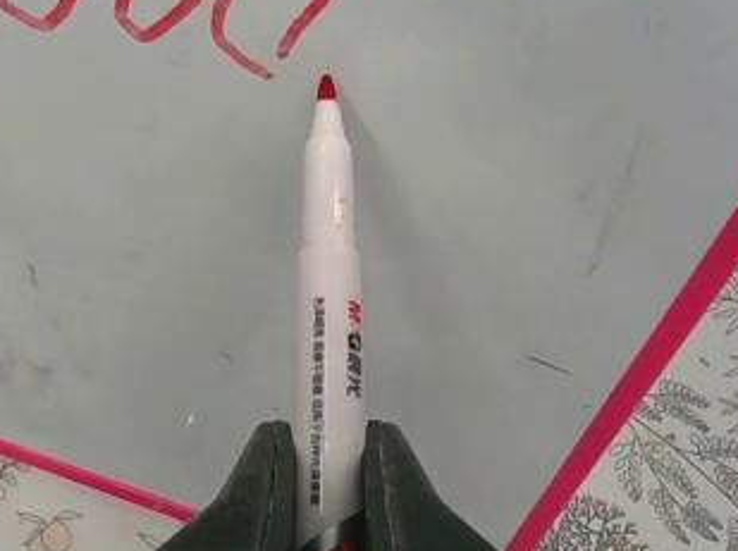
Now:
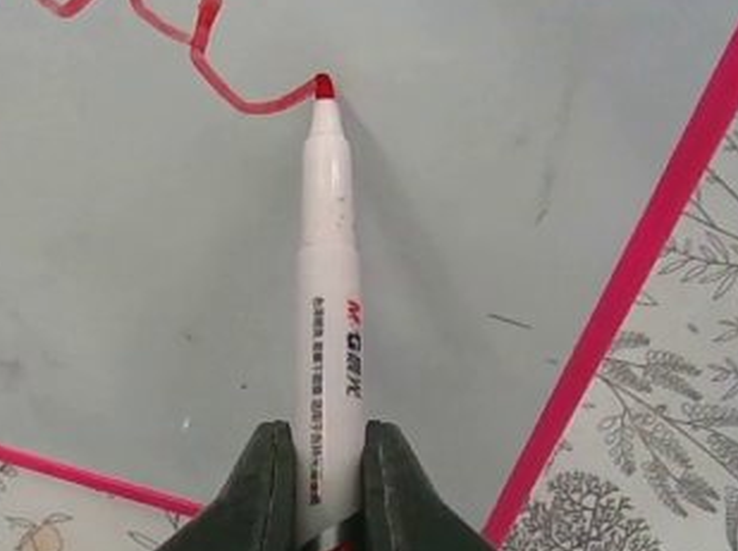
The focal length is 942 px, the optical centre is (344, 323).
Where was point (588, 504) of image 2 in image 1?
[595, 528]
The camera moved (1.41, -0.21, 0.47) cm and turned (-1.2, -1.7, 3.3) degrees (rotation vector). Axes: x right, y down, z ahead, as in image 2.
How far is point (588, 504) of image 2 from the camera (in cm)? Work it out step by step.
Same point in image 1: (595, 528)
Lens distortion: small
Corrected for the turn = (595, 528) rotated by (1.2, 1.7, -3.3) degrees = (635, 493)
Parallax in x = 635 - 588 = 47 px
Pixels from centre = 635 - 344 = 291 px
Depth = (focal length * move right - pixels from centre * move ahead) / parallax = (942 * 1.41 - 291 * 0.47) / 47 = (1328.22 - 136.77) / 47 = 1191.45 / 47 = 25.4 cm
